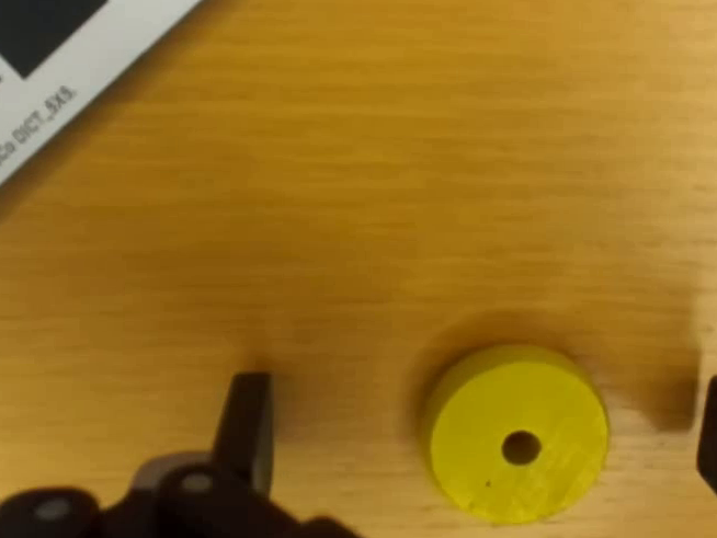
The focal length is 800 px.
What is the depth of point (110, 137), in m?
0.15
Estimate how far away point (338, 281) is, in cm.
15.6
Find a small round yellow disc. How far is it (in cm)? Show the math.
Pixel: (484, 446)
Edge pixels: (423, 434), (609, 434)
Apparent span = 609 - 423 = 186 px
True span ~ 3.6 cm
Distance = focal length * true span / apparent span = 800 * 3.6 / 186 = 15.5 cm
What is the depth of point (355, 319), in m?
0.16
